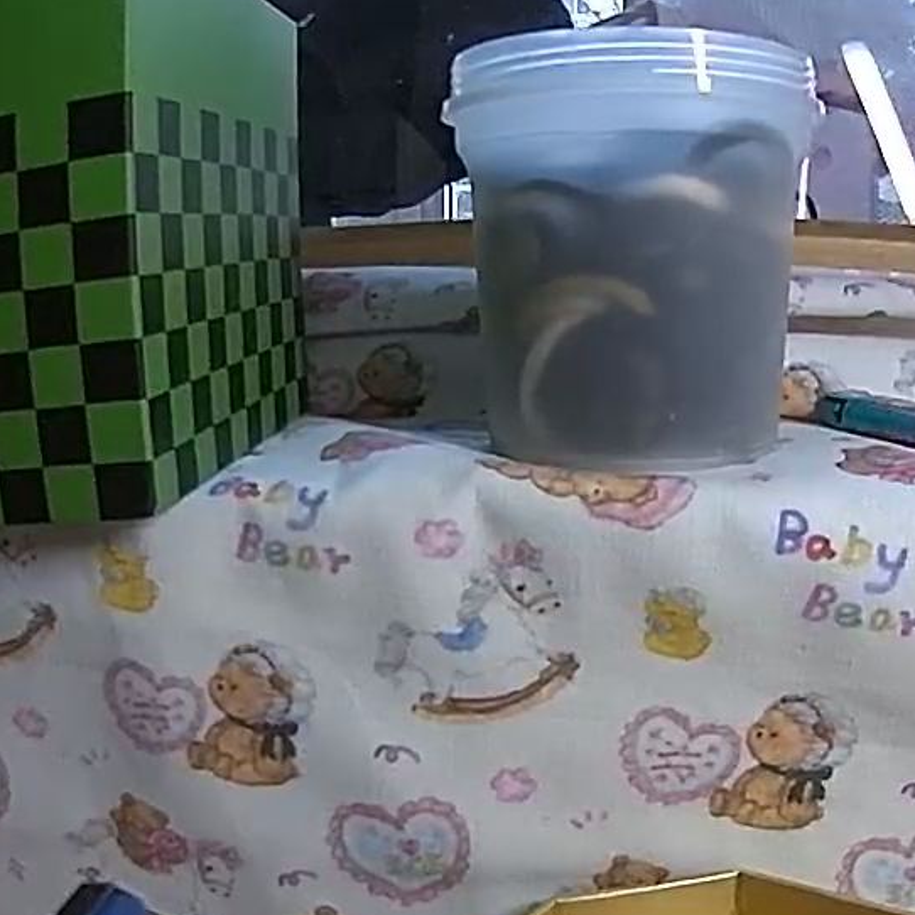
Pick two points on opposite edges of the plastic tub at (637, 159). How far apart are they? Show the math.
Physical span ~ 7.7 cm
Edges: (474, 240), (788, 257)
Span in the image = sqrt((788 - 474)**2 + (257 - 240)**2) = 314 px
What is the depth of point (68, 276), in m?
0.190
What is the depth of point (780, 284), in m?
0.245
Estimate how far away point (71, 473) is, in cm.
20.5
